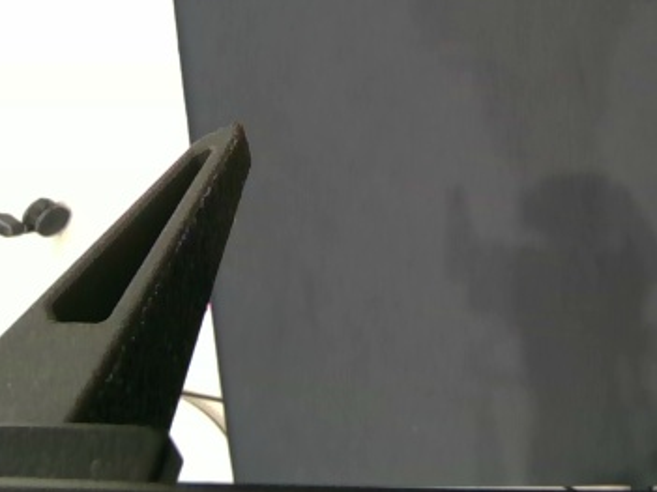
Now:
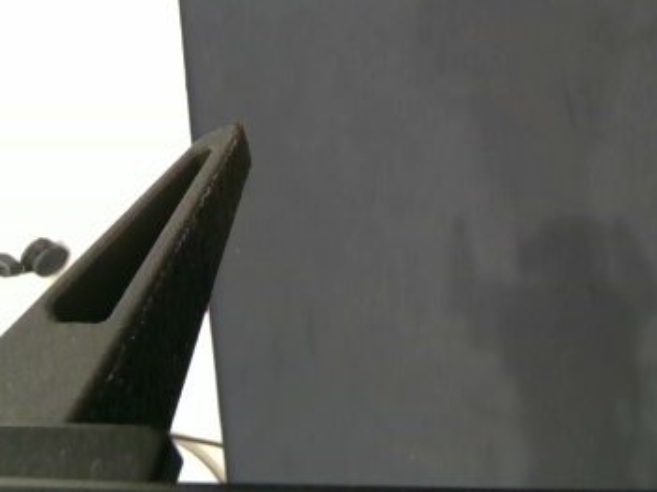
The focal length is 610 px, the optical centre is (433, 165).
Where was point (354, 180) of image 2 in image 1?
[355, 148]
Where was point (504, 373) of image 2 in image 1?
[507, 344]
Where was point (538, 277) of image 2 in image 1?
[543, 249]
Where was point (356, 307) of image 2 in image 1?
[357, 277]
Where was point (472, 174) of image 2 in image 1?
[477, 143]
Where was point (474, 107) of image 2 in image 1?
[479, 72]
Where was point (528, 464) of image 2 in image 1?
[531, 435]
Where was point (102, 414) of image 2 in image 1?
on the gripper
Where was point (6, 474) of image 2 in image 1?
on the gripper
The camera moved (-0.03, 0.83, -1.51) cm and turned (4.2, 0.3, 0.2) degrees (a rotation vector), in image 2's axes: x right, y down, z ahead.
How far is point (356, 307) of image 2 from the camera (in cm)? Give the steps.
Match in image 1: (357, 277)
Lens distortion: small
Corrected for the turn = (357, 277) rotated by (-4.2, -0.3, -0.2) degrees = (353, 324)
Parallax in y = 324 - 307 = 17 px
Pixels from centre = 324 - 165 = 159 px
Depth = (focal length * move down - pixels from centre * move ahead) / parallax = (610 * 0.83 - 159 * (-1.51)) / 17 = (506.3 - (-240.09)) / 17 = 746.39 / 17 = 43.9 cm
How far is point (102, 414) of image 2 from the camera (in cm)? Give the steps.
Match in image 1: it moves with the camera, so can't triangulate
Depth ~ 7.1 cm
